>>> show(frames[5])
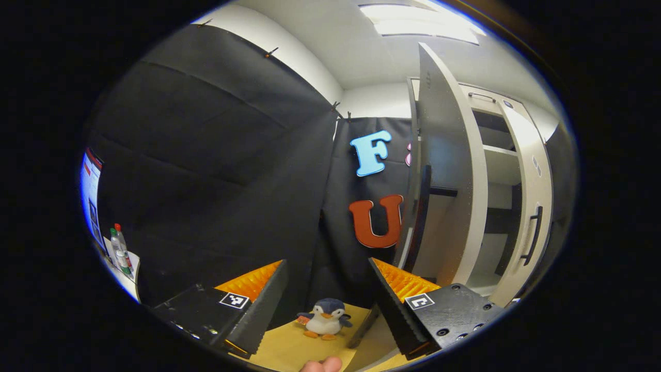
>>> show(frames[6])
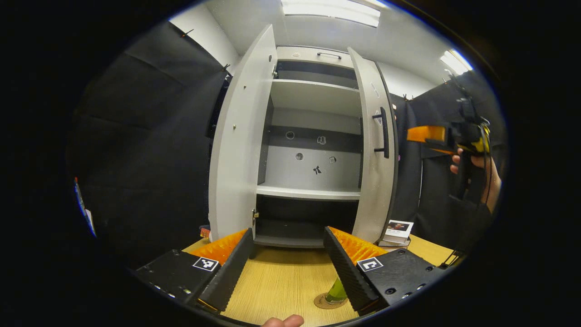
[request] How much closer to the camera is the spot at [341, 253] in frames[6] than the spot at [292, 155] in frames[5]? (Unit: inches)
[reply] 29.7 inches
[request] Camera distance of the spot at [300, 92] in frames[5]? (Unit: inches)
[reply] Approximately 31.4 inches
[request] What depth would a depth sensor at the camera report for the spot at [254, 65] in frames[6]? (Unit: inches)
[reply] Approximately 9.1 inches
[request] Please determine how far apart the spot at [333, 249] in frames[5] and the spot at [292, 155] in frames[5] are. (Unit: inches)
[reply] Approximately 27.8 inches
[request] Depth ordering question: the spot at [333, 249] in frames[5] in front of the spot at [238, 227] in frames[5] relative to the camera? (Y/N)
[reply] N
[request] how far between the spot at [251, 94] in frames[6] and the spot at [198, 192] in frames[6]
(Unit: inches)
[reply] Approximately 38.1 inches
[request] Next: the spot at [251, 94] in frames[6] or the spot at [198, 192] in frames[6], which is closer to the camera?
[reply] The spot at [251, 94] in frames[6]
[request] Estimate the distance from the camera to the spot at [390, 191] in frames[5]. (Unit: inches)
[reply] Approximately 40.6 inches
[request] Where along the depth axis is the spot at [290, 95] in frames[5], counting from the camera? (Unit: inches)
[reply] Approximately 28.9 inches
